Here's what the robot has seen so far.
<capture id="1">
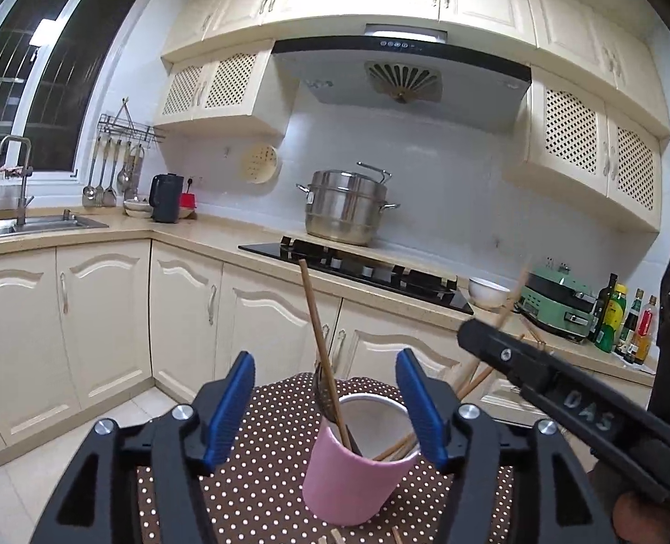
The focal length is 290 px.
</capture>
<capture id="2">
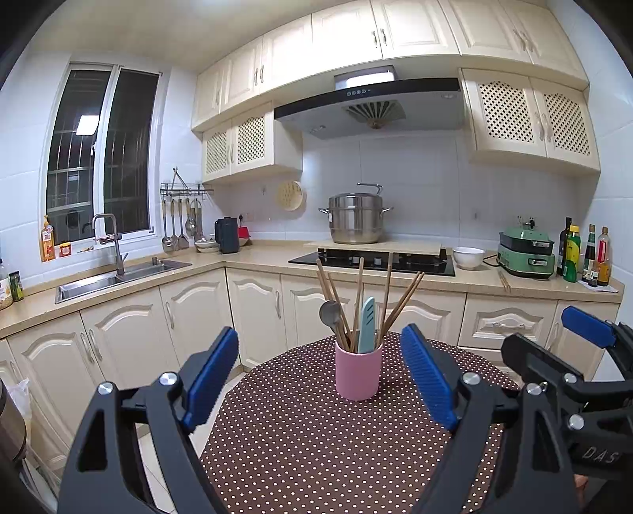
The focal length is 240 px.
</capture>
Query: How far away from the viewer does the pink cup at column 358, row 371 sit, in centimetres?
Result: 37.0
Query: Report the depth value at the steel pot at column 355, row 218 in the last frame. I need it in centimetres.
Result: 113.7
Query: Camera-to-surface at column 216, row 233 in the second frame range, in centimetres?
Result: 147.4
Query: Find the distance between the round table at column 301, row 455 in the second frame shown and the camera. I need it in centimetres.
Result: 26.9
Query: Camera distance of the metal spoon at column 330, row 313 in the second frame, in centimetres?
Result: 39.4
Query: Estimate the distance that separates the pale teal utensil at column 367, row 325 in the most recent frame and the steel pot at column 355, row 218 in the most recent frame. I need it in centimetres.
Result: 84.6
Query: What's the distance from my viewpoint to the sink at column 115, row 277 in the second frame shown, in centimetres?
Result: 101.2
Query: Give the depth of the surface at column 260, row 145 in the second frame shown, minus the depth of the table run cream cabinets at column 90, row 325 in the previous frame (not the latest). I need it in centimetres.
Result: 62.0
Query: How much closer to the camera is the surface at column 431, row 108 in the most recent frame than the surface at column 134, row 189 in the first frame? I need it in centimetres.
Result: 37.5
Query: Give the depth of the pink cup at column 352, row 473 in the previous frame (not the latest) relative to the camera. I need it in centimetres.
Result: 16.1
